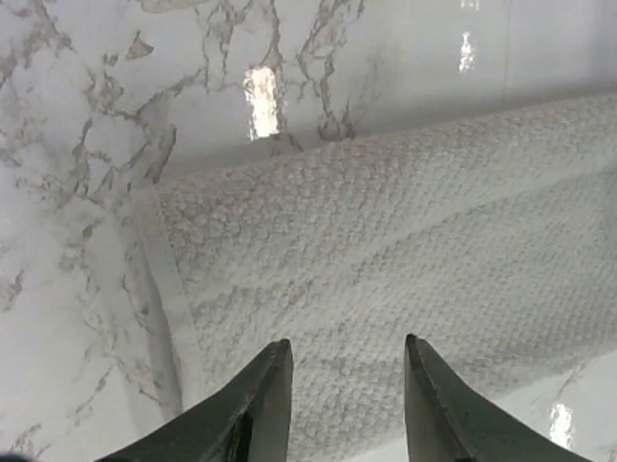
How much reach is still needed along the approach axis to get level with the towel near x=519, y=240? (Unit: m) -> Looks like 0.083m.
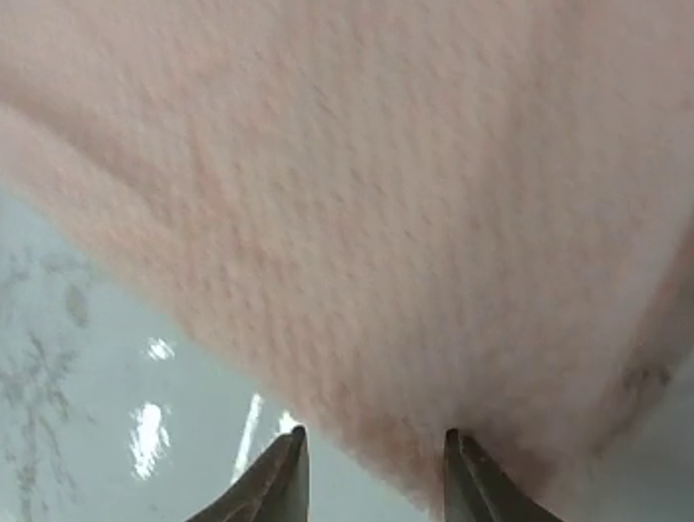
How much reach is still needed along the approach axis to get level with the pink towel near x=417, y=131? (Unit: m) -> Looks like 0.038m.
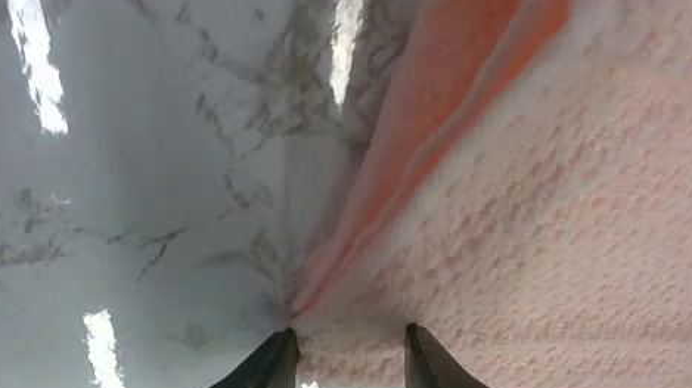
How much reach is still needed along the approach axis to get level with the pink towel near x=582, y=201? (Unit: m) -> Looks like 0.020m.
